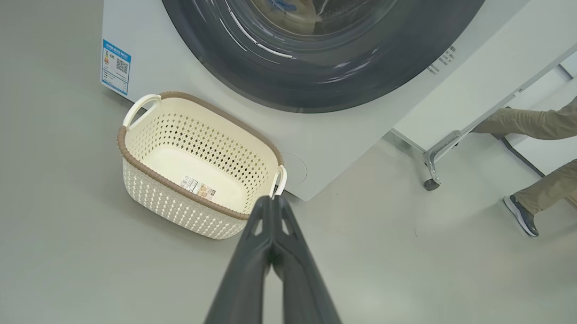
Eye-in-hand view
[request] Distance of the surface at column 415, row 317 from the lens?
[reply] Its depth is about 25.8 inches.
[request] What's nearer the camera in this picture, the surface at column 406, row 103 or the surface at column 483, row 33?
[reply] The surface at column 483, row 33, by the look of it.
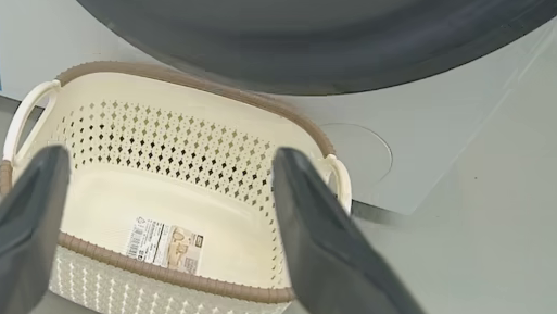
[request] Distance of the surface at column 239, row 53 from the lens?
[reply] Its depth is about 17.0 inches.
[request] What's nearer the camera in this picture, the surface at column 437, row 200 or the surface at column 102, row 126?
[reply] The surface at column 102, row 126, by the look of it.
